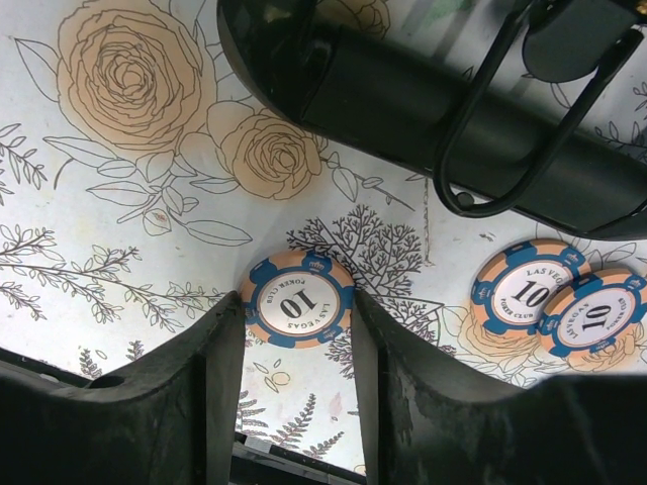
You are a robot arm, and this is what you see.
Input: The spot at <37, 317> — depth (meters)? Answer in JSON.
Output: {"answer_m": 0.146}
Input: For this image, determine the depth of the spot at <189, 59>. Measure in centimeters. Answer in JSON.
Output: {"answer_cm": 10.9}
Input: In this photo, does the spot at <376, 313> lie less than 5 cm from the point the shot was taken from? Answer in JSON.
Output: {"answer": false}
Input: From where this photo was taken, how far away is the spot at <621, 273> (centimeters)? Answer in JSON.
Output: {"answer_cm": 14.7}
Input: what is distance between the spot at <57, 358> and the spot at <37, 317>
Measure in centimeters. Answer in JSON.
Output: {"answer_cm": 2.0}
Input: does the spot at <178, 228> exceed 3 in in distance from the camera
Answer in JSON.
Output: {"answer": true}
